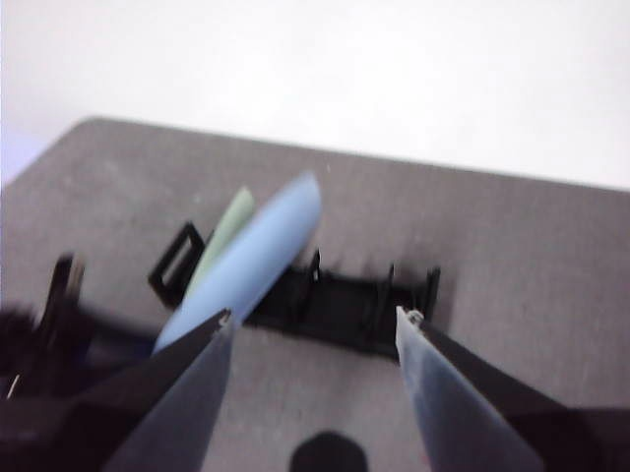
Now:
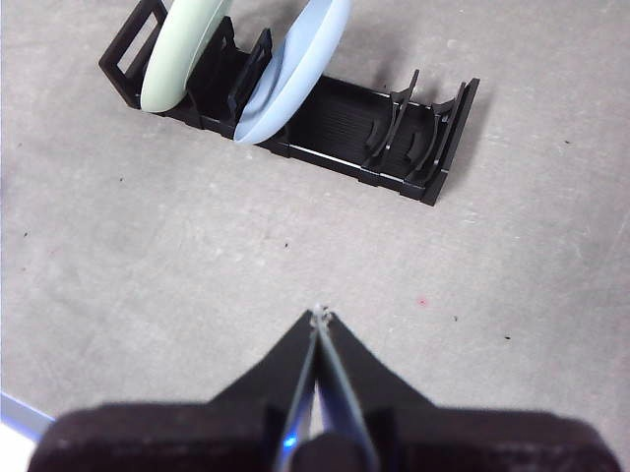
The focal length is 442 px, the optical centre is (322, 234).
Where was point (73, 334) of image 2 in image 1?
out of view
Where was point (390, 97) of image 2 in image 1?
[375, 284]
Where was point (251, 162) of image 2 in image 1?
[266, 343]
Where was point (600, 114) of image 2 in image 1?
[546, 282]
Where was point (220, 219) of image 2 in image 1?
[242, 396]
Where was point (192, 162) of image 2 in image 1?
hidden
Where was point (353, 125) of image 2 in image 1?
[349, 306]
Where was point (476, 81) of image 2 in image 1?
[438, 267]
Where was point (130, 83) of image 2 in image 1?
[171, 288]
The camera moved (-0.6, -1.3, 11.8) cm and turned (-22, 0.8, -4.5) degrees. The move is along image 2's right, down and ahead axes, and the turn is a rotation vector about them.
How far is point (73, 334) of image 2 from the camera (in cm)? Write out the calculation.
Same point in image 1: out of view, so can't triangulate
Depth by eye ≈ 46.8 cm
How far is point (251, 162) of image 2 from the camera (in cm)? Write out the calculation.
Same point in image 1: (266, 343)
Lens distortion: small
Corrected for the turn = (266, 343) rotated by (22, -0.8, 4.5) degrees = (259, 166)
Shift in x = 259 − 251 = 8 px, too small to triangulate
Depth by eye ≈ 53.2 cm
